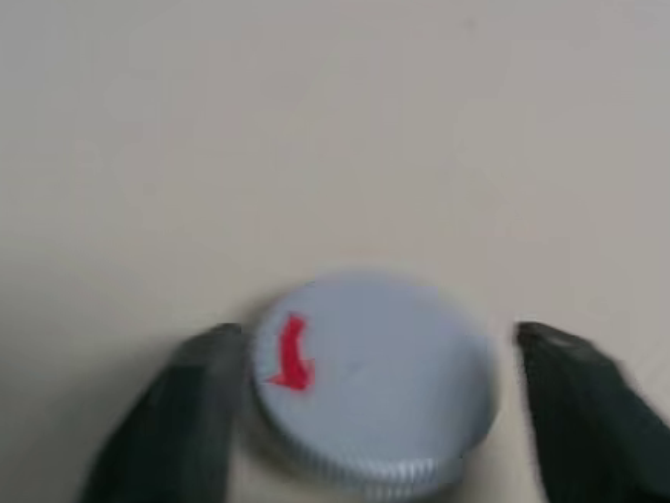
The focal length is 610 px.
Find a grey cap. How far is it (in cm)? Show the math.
Pixel: (375, 379)
Opposite edges: (268, 314), (475, 444)
Size in pixels = sqrt((475 - 268)^2 + (444 - 314)^2) = 244 px
Real size: about 4.7 cm
Depth = focal length * real size / size in pixels = 610 * 4.7 / 244 = 11.8 cm
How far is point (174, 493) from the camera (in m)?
0.075
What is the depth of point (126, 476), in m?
0.077
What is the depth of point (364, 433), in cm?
11.0
